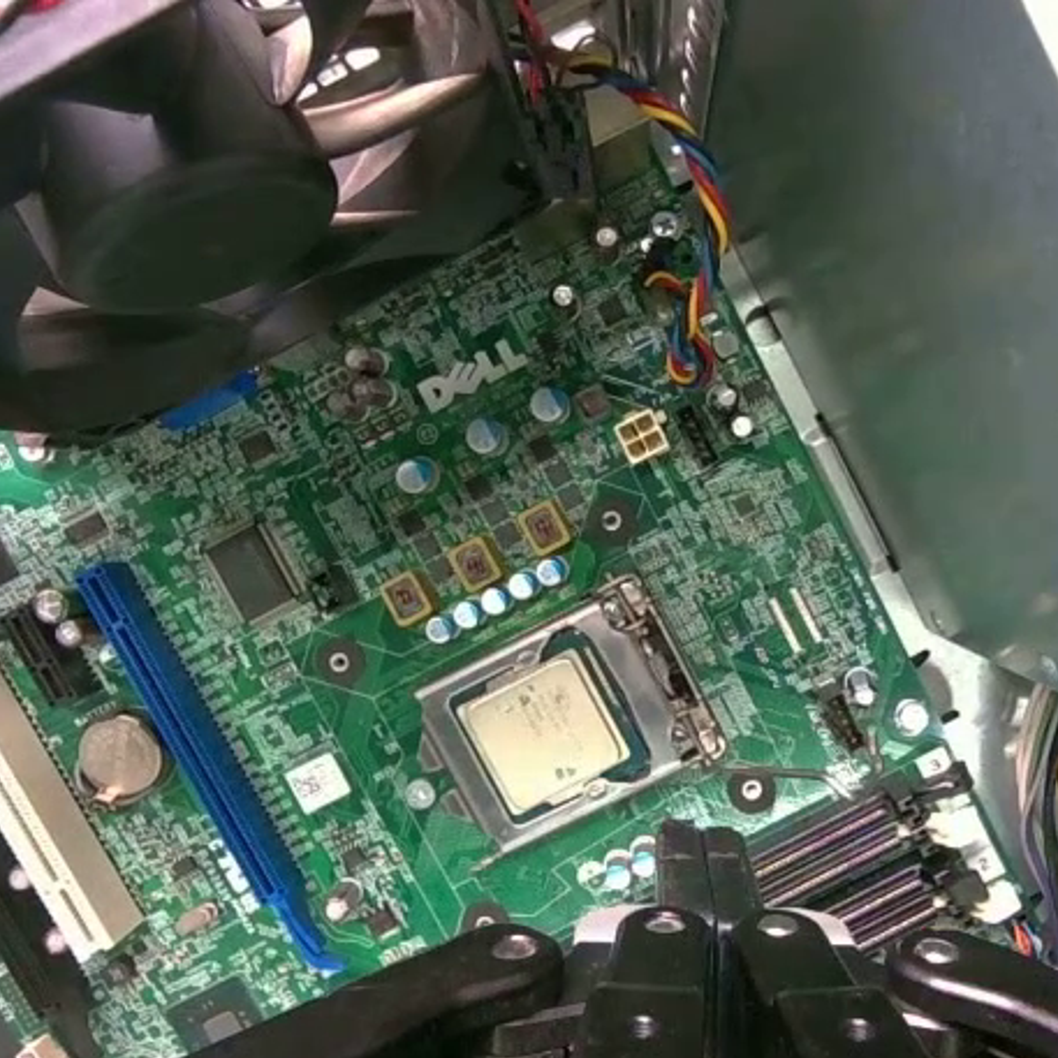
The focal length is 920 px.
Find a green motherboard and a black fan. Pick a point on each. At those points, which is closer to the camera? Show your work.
Green motherboard: at (325, 542), depth ≈ 22.3 cm
Black fan: at (156, 202), depth ≈ 10.7 cm
Depths: 10.7 < 22.3
Closer: black fan
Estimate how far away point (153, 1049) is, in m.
0.231
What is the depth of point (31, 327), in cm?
14.3
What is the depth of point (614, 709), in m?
0.223
